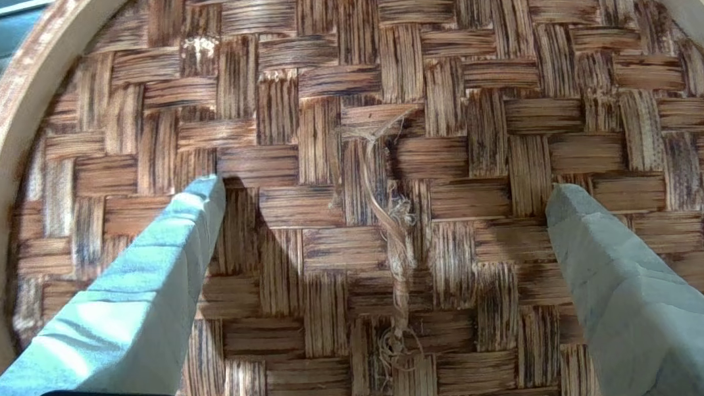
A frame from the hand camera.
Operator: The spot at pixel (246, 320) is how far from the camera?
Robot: 14.3 cm
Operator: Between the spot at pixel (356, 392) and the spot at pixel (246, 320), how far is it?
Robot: 4.4 cm
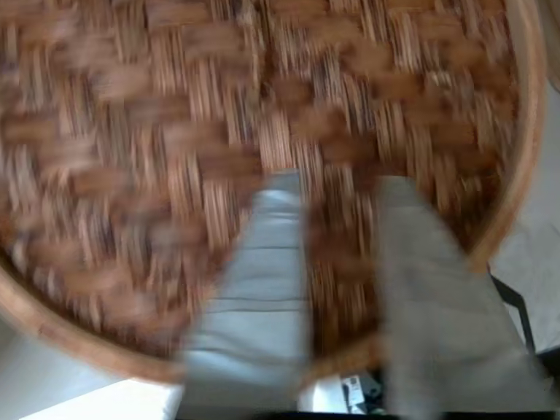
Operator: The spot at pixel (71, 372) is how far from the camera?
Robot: 29.9 cm
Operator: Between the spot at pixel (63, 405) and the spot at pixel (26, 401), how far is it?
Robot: 2.2 cm
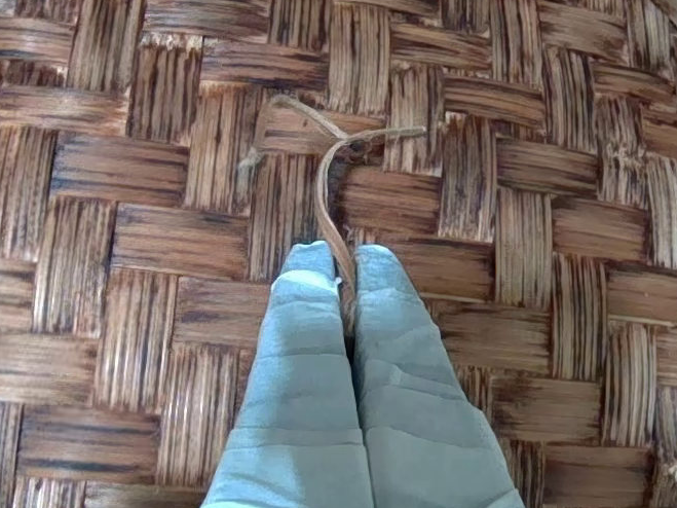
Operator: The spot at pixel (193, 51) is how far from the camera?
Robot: 15.2 cm
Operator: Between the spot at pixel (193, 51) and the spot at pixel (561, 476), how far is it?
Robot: 12.6 cm
